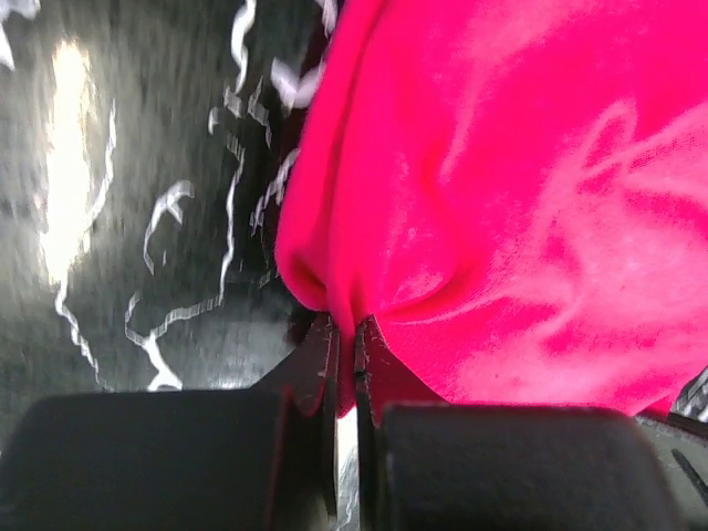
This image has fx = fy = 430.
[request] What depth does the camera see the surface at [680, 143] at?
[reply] 138 mm
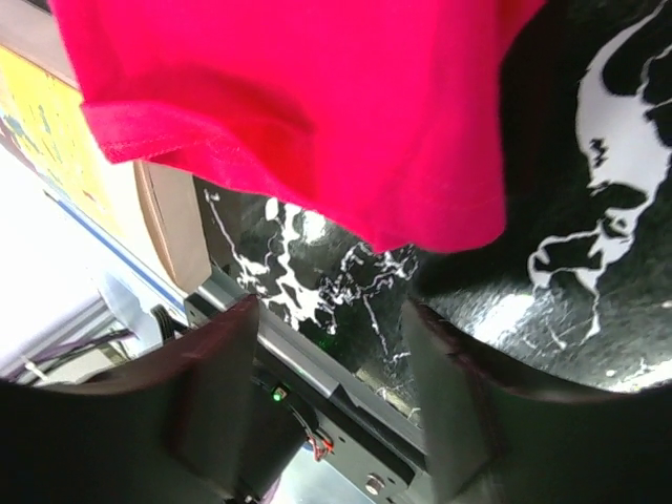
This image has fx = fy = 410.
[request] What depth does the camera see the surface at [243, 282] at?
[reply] 242 mm
